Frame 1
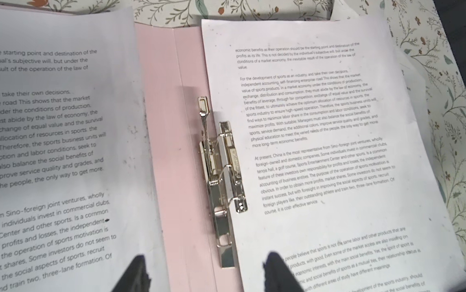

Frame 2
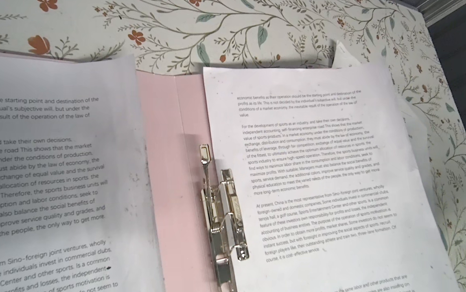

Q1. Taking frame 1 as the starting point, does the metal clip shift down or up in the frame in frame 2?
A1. Down.

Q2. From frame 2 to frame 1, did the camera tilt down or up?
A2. Down.

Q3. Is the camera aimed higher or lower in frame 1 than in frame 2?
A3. Lower.

